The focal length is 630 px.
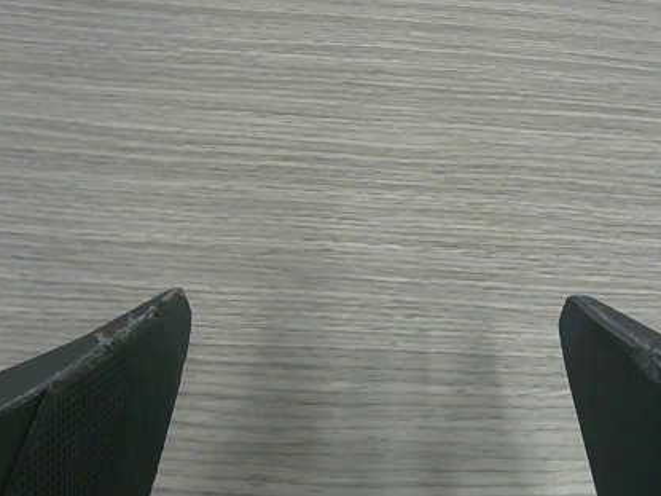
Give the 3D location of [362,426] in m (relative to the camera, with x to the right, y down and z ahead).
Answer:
(0.010, 0.054, 0.192)

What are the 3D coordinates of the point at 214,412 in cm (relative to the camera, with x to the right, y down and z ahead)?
(-3.5, 5.0, 19.5)

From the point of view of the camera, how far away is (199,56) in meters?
0.253

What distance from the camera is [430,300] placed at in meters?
0.209

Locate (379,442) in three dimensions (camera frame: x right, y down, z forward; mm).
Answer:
(15, 59, 190)

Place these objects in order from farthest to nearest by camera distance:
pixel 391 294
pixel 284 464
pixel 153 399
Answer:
pixel 391 294 → pixel 284 464 → pixel 153 399

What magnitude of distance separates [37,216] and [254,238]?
0.074 m

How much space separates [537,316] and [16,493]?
0.164 m

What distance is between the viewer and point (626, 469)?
11.0cm

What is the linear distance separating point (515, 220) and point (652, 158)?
0.214ft

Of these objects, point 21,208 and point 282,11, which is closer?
point 21,208

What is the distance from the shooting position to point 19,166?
232 millimetres

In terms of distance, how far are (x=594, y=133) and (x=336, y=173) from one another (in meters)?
0.104

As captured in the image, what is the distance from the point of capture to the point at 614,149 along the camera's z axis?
23.4cm

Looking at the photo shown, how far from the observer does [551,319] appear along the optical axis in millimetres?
206

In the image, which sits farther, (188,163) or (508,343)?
(188,163)

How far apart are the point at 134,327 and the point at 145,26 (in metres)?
0.175

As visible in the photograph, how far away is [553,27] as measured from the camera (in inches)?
10.23

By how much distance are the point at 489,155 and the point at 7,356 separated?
17.6 cm

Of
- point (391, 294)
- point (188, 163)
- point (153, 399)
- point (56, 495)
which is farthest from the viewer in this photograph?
point (188, 163)

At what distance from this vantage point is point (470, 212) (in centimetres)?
22.2

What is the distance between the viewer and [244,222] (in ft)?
0.726

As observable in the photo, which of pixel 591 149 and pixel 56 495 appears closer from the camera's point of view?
pixel 56 495
